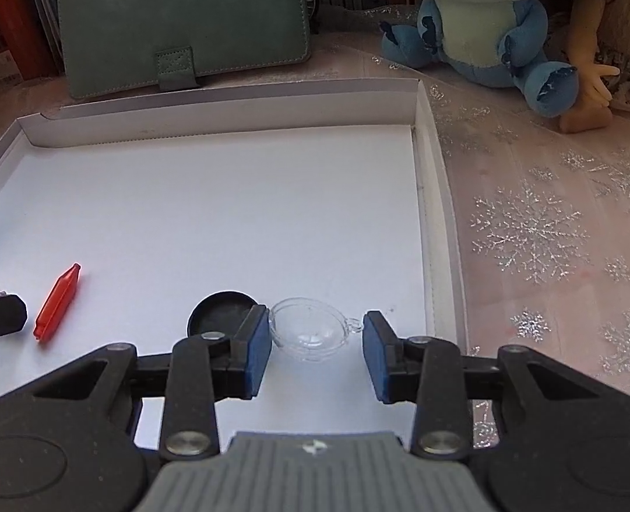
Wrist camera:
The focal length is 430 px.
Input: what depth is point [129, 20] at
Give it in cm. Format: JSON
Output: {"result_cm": 29.0}
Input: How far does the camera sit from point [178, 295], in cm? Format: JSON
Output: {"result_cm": 20.3}
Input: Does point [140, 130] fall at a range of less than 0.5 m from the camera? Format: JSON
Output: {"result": true}
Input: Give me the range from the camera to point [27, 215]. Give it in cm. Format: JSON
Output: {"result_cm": 24.8}
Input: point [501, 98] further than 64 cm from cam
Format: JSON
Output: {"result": false}
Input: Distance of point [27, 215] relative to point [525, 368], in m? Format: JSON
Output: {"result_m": 0.295}
